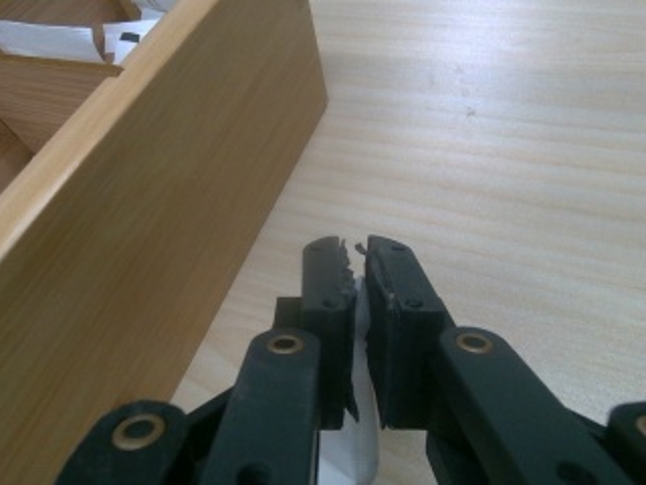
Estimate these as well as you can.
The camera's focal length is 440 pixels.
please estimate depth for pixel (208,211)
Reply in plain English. The depth of pixel (208,211) is 5 inches.
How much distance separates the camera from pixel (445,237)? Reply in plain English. From the lens, pixel (445,237) is about 6 inches away.
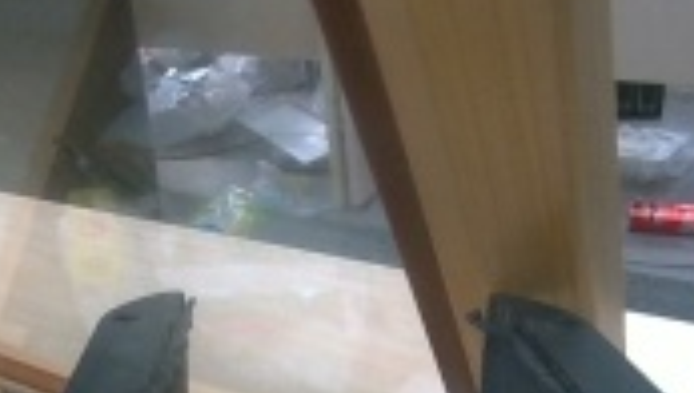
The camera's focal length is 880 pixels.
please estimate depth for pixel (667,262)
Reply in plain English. The depth of pixel (667,262) is 63 inches.
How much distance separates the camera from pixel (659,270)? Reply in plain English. From the lens, pixel (659,270) is about 62 inches away.
